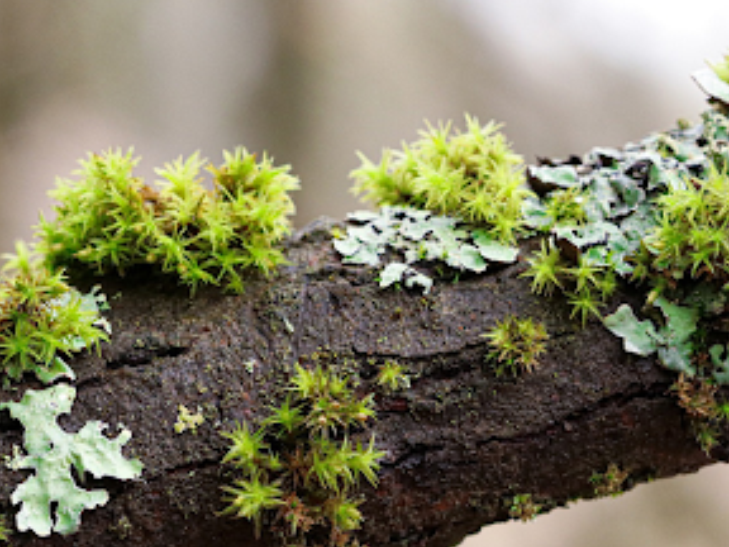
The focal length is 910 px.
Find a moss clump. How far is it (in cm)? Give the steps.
Position in the image: (173, 219)
Opposite edges: (39, 224), (289, 216)
Size in pixels = sqrt((289 - 39)^2 + (224 - 216)^2) = 250 px
Physical size: about 2.3 cm
Depth = focal length * physical size / size in pixels = 910 * 2.3 / 250 = 8.4 cm
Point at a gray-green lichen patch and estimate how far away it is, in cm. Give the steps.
Position in the image: (418, 246)
Opposite edges: (335, 241), (517, 254)
Size in pixels = sqrt((517 - 335)^2 + (254 - 241)^2) = 182 px
Physical size: about 1.7 cm
Depth = focal length * physical size / size in pixels = 910 * 1.7 / 182 = 8.5 cm
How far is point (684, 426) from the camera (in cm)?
8.1
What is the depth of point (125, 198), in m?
0.08
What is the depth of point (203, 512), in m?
0.07
